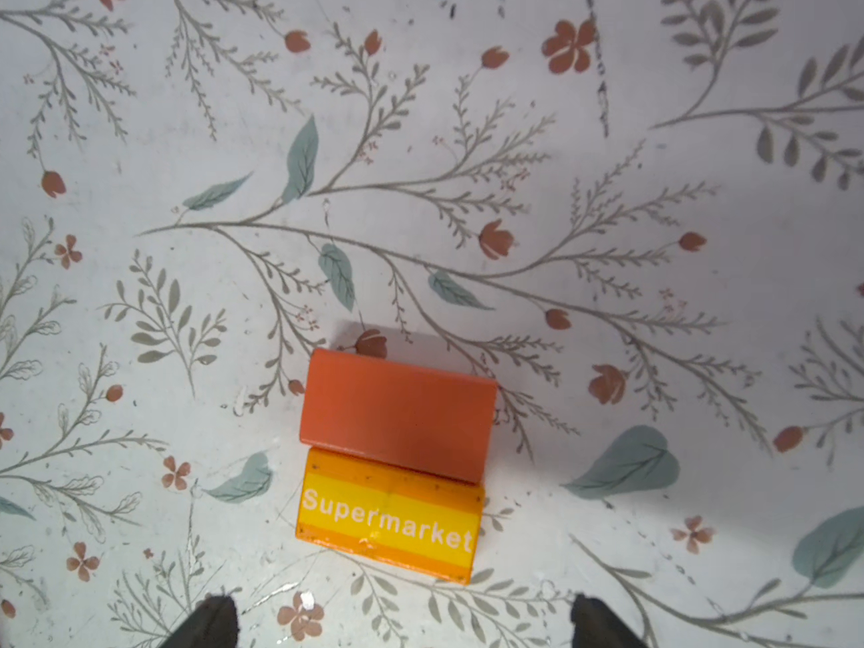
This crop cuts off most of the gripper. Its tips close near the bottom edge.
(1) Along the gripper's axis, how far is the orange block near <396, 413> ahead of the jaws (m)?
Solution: 0.056 m.
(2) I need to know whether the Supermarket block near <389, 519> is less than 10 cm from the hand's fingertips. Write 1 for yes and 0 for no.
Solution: 1
